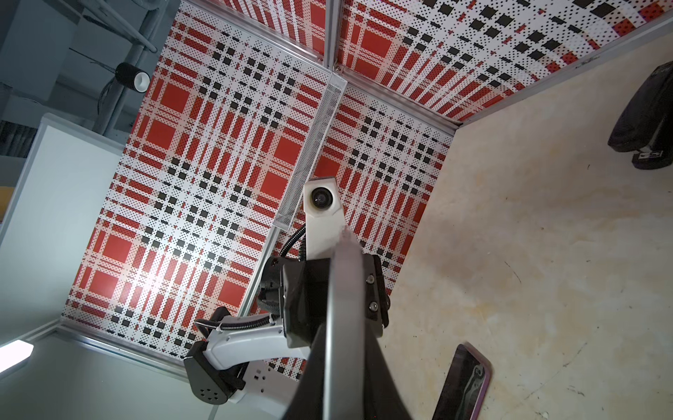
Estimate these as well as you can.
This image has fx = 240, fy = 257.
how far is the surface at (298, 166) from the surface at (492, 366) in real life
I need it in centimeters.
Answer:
It's about 61.9 centimeters.
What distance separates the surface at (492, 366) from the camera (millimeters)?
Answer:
346 millimeters from the camera.
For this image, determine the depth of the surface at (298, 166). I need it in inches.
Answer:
The camera is 28.8 inches from the surface at (298, 166).
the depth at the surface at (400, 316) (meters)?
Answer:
Looks like 0.646 meters.
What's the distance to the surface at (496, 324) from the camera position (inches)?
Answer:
Estimated at 14.4 inches.
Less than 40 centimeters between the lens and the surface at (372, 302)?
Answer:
Yep.
